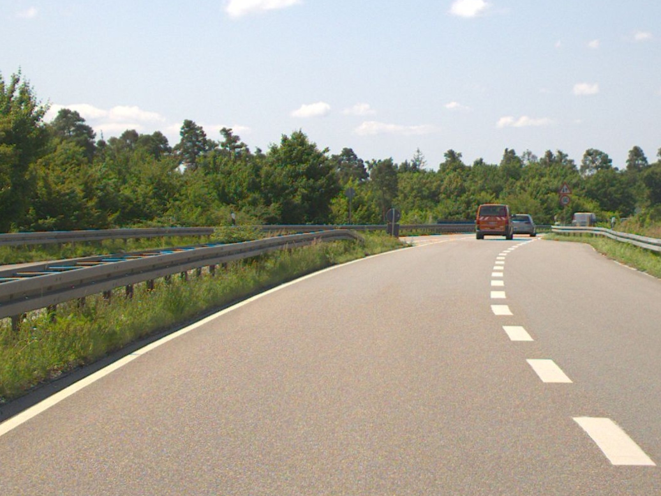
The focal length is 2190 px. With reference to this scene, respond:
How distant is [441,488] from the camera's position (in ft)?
38.9

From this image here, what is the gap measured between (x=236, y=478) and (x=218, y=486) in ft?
1.27

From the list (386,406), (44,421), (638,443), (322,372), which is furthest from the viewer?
(322,372)

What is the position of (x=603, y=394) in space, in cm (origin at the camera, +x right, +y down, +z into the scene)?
(225, 120, 1797)

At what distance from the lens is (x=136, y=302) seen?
1037 inches

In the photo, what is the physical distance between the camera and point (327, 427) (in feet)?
49.6

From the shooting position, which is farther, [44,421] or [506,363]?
[506,363]

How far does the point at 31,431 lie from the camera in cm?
1475

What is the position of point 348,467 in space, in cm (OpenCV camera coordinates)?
(10, 127, 1281)

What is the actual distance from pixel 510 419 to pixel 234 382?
3.80 meters

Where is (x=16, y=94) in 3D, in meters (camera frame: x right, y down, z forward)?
(-9.17, -4.46, 64.16)

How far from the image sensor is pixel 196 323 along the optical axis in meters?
27.8

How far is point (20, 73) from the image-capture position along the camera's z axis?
2766 inches

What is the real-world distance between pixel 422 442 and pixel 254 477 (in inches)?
84.9

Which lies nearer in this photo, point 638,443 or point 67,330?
point 638,443

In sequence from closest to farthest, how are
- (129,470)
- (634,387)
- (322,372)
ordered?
(129,470) → (634,387) → (322,372)

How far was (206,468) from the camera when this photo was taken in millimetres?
12686

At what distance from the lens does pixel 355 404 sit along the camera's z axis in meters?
16.9

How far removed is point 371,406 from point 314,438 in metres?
2.25

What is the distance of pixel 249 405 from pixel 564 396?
2678mm

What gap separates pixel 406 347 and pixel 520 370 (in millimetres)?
3384

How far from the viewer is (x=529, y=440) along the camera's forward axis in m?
14.4

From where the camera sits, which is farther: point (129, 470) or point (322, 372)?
point (322, 372)
